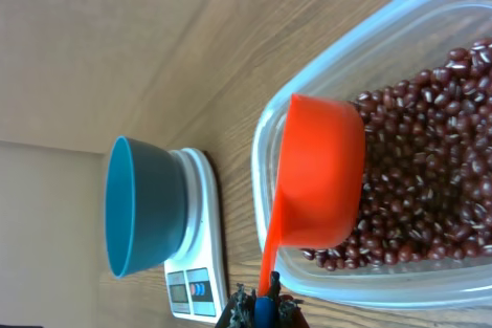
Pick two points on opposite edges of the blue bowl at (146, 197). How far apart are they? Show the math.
Physical span: about 13.8 cm
Edges: (145, 144), (145, 268)
Apparent span = 268 - 144 = 124 px
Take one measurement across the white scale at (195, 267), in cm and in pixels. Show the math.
Physical span: about 21.0 cm
Edges: (183, 149), (199, 320)
Apparent span = sqrt((199 - 183)^2 + (320 - 149)^2) = 172 px
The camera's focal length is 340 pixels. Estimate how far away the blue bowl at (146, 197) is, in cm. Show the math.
Depth = focal length * physical span / apparent span = 340 * 13.8 / 124 = 37.8 cm
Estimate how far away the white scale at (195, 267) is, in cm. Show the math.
Depth = focal length * physical span / apparent span = 340 * 21.0 / 172 = 41.5 cm
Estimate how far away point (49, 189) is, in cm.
104.7
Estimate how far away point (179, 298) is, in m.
0.456
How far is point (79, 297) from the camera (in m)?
1.039
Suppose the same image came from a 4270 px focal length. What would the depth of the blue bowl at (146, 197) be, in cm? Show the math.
Depth = focal length * physical span / apparent span = 4270 * 13.8 / 124 = 475.2 cm
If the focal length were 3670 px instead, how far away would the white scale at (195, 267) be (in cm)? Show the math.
Depth = focal length * physical span / apparent span = 3670 * 21.0 / 172 = 448.1 cm
